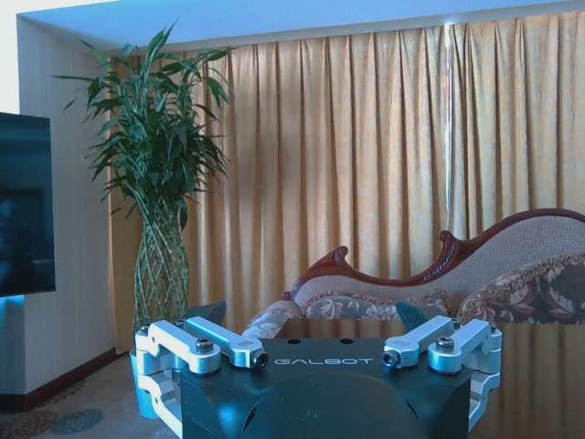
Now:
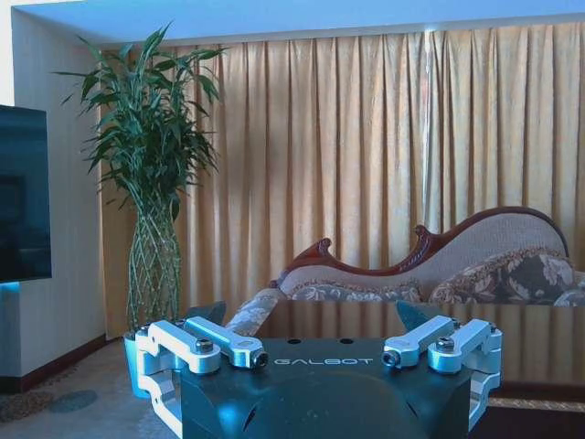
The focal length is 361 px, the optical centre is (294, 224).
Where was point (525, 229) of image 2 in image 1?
[564, 233]
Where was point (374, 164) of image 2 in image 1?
[392, 166]
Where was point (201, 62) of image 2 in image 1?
[209, 64]
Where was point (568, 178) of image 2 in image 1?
out of view
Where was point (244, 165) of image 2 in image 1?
[255, 170]
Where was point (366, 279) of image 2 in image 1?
[387, 290]
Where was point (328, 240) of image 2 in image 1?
[345, 249]
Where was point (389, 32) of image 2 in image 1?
[406, 27]
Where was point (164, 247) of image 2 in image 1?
[171, 257]
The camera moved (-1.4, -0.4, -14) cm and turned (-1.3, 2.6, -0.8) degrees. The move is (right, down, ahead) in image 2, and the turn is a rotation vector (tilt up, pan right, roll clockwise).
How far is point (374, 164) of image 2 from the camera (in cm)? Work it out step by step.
Match in image 1: (392, 166)
Lens distortion: small
Without the rotation = (392, 166) rotated by (1.3, -2.6, 0.8) degrees = (376, 160)
Shift in y = 160 - 164 = -4 px, too small to triangulate
Depth ≈ 264.0 cm
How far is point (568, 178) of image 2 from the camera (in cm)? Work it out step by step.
Match in image 1: out of view, so can't triangulate
Depth ≈ 252.3 cm
